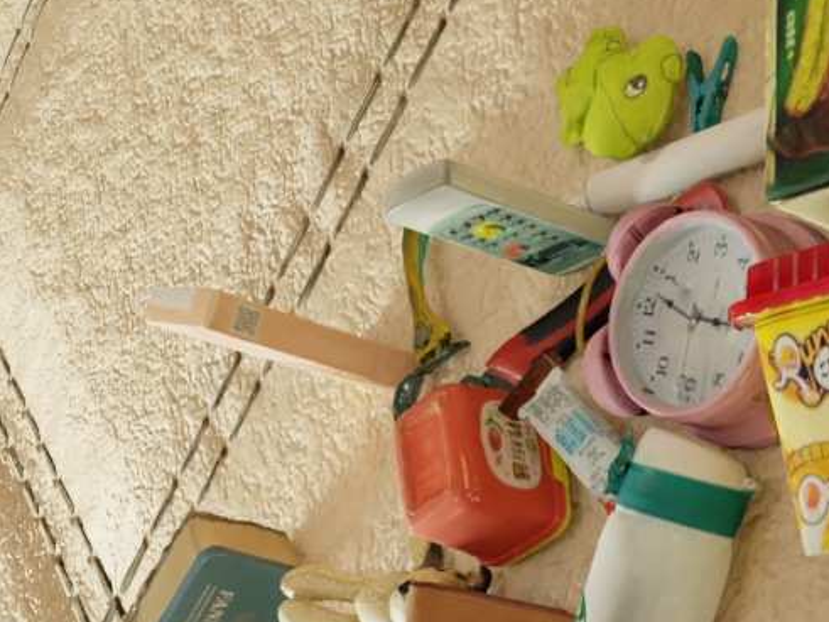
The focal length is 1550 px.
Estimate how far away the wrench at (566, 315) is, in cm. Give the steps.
Edges: (401, 262), (734, 209)
True size across the line of sight ≈ 19.3 cm
Apparent size = √((734 − 401)² + (262 − 209)²) = 337 px
Distance from the camera = focal length × true size ÷ apparent size = 1550 × 19.3 ÷ 337 = 88.8 cm
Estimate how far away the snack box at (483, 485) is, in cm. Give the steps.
Edges: (483, 386), (483, 566)
True size across the line of sight ≈ 10.0 cm
Apparent size = 566 − 386 = 180 px
Distance from the camera = focal length × true size ÷ apparent size = 1550 × 10.0 ÷ 180 = 86.1 cm
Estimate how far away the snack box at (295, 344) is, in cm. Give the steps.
Edges: (150, 296), (409, 374)
True size across the line of sight ≈ 17.1 cm
Apparent size = √((409 − 150)² + (374 − 296)²) = 270 px
Distance from the camera = focal length × true size ÷ apparent size = 1550 × 17.1 ÷ 270 = 98.2 cm
